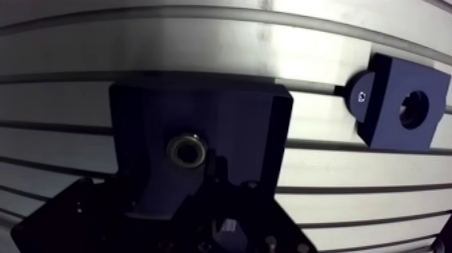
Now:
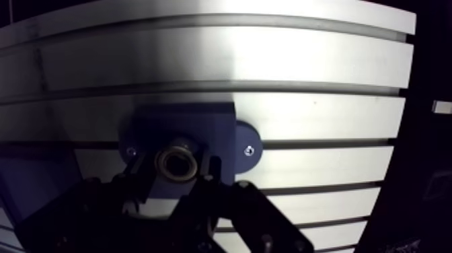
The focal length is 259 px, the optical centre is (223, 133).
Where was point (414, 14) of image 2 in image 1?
out of view
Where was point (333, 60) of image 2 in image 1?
out of view
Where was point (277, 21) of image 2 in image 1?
out of view
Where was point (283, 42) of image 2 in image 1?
out of view
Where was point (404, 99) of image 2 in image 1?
out of view
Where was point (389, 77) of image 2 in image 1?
out of view
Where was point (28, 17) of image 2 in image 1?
out of view
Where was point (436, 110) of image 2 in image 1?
out of view
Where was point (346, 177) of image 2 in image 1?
out of view
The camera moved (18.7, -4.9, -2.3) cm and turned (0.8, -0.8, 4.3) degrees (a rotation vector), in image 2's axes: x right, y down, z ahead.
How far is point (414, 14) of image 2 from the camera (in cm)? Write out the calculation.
In image 1: out of view, so can't triangulate
Estimated depth ~ 15.9 cm
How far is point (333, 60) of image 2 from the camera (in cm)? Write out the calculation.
In image 1: out of view, so can't triangulate
Estimated depth ~ 18.2 cm
